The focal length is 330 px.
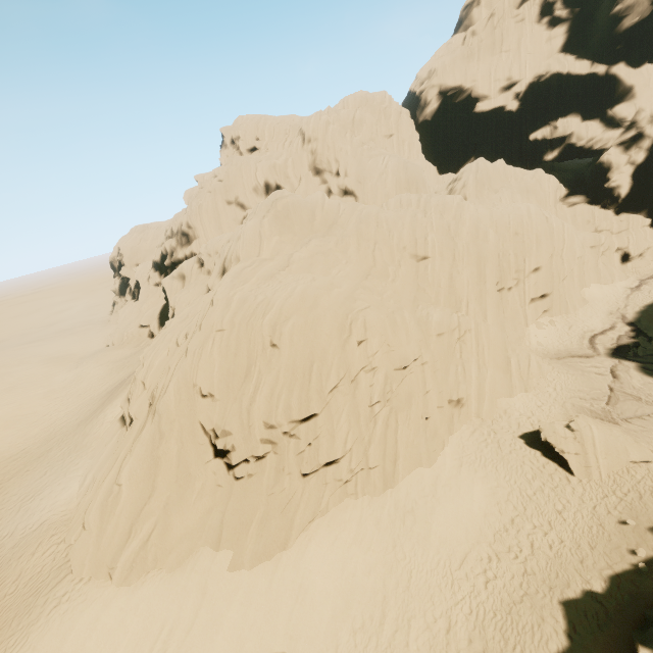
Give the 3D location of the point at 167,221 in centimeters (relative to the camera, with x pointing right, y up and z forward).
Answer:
(-3280, 2162, 6750)

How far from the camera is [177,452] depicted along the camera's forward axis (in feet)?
50.2

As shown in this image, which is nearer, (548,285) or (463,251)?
(463,251)

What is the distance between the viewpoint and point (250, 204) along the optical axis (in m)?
39.7

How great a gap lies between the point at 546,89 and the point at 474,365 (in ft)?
133

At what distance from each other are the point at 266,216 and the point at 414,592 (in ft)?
72.5

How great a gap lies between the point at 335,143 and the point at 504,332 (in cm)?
2842

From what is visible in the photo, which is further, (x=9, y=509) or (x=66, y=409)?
(x=66, y=409)

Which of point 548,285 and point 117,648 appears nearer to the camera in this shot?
point 117,648

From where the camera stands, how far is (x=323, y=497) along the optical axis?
15336mm

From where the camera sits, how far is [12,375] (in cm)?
3503

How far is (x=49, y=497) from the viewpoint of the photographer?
61.0 ft

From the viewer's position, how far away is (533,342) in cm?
2745

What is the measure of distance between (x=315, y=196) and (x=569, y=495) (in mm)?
25428

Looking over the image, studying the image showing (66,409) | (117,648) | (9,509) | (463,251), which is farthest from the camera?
(66,409)

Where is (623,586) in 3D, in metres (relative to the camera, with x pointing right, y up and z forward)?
(10.92, -9.54, 11.99)

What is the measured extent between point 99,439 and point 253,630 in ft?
53.7

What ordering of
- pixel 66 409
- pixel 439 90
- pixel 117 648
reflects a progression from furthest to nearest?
pixel 439 90 → pixel 66 409 → pixel 117 648

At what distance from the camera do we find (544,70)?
131ft

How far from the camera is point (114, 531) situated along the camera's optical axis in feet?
46.1

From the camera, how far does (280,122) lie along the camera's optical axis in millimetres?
48031

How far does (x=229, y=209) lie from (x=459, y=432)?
1367 inches

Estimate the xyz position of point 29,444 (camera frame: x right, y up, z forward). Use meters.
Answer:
(-22.37, -8.87, 24.56)
